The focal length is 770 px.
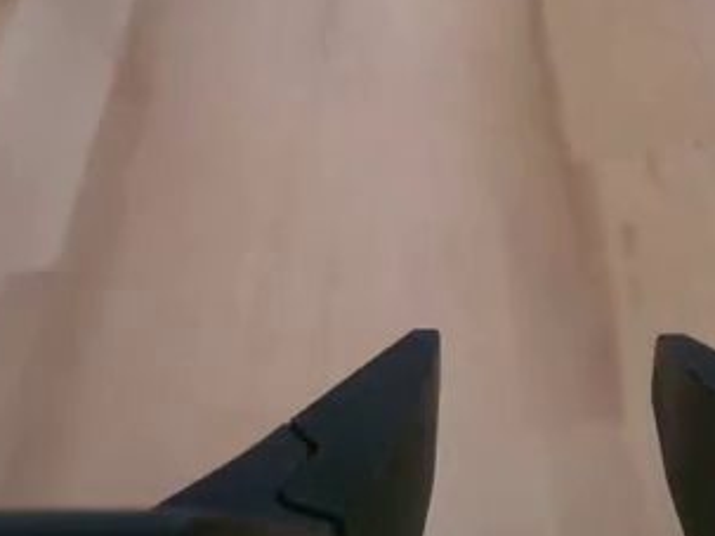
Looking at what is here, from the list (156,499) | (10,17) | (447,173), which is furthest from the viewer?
(10,17)

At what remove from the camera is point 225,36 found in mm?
257

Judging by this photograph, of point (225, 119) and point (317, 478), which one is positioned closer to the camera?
point (317, 478)

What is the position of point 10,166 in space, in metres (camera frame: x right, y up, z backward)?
(-0.100, 0.030, -0.243)

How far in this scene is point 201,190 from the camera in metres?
0.221

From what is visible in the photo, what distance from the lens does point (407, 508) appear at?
8.4 centimetres

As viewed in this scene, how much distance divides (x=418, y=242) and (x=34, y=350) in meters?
0.097

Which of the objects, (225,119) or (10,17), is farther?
(10,17)

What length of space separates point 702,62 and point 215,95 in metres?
0.145

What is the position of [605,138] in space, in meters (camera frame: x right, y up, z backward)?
(0.067, 0.035, -0.199)

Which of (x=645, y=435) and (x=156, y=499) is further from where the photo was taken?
(x=156, y=499)

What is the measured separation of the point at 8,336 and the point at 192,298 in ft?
0.152

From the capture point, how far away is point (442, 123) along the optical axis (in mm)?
215

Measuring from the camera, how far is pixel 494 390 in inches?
6.61

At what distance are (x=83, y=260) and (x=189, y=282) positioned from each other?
0.032 meters

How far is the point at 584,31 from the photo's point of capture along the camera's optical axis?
223mm

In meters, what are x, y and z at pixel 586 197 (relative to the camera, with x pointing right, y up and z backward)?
(0.059, 0.018, -0.190)

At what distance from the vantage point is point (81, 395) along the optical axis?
193mm

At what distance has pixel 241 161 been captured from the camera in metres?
0.224

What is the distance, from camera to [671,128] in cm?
19.5

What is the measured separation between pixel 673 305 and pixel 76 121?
7.24 inches

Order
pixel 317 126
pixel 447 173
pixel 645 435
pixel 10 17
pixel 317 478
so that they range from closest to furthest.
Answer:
pixel 317 478 → pixel 645 435 → pixel 447 173 → pixel 317 126 → pixel 10 17

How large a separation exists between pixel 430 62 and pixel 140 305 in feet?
0.350
